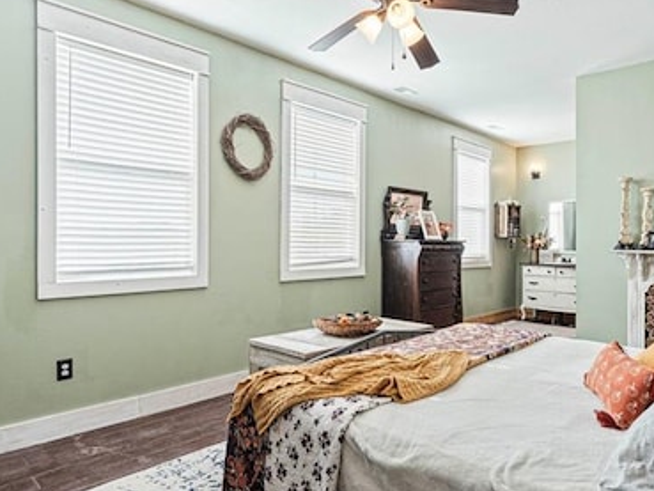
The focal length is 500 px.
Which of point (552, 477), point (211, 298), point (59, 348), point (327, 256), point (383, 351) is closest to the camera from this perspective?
point (552, 477)

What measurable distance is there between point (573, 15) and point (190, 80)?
2.86m

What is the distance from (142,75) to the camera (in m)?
3.66

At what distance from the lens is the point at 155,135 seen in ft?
12.2

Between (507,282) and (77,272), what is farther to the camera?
(507,282)

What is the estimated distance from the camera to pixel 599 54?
3984mm

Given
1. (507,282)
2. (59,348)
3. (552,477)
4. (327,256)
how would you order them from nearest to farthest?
(552,477)
(59,348)
(327,256)
(507,282)

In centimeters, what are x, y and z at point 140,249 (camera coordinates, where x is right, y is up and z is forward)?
(-126, -2, 368)

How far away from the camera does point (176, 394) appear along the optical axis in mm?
3827

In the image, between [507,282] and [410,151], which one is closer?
[410,151]

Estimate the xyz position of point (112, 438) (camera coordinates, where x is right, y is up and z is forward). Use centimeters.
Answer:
(-127, -116, 329)

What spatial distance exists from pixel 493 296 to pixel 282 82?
4.53 meters

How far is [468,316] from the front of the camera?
6695 mm

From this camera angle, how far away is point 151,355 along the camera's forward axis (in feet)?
12.3

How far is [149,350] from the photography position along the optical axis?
3.73 m

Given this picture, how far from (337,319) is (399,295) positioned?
1940 mm

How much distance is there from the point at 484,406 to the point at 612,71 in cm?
403

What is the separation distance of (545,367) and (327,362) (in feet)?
3.29

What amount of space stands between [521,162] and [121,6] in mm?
6208

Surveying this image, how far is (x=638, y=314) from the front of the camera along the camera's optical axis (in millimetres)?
4124

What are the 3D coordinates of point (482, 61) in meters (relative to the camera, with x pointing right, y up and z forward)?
(1.41, 1.65, 4.26)

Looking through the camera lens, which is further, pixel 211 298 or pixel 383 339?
pixel 211 298

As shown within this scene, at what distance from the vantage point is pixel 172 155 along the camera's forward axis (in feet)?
12.5
